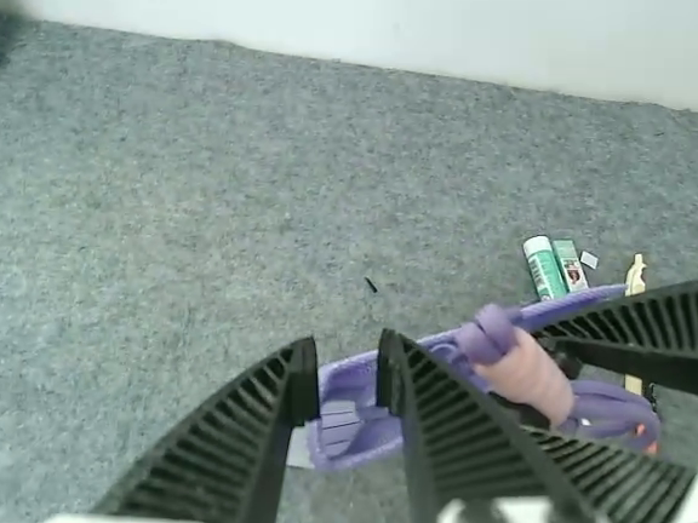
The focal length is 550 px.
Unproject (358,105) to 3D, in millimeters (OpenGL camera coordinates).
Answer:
(8, 142, -502)

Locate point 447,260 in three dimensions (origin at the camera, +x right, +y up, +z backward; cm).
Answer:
(7.6, 0.0, -42.5)

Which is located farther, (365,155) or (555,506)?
(365,155)

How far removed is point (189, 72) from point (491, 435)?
47.6 centimetres

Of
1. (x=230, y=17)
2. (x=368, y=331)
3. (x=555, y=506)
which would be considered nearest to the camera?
(x=555, y=506)

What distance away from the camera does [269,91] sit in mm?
494

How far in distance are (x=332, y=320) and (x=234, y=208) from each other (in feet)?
0.404

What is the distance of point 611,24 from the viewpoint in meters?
0.508

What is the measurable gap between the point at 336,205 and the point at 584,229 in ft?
0.684

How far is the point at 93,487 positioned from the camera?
31.6 cm

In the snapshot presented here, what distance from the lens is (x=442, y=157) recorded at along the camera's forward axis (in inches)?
19.16

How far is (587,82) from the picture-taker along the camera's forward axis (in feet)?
1.852

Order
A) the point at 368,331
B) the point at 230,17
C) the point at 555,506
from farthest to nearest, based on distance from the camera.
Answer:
the point at 230,17, the point at 368,331, the point at 555,506

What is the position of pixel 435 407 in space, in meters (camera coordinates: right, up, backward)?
(0.016, -0.027, -0.100)

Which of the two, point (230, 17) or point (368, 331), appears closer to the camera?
point (368, 331)

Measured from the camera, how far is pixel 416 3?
50.0 cm

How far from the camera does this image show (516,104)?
52.7 centimetres

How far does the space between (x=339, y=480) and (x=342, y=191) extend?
223 mm

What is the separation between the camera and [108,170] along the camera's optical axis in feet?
1.402

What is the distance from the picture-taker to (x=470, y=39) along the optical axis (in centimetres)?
53.1

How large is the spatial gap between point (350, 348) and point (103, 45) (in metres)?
0.351

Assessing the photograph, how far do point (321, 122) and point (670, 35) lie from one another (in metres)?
0.334

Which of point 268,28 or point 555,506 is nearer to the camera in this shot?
point 555,506
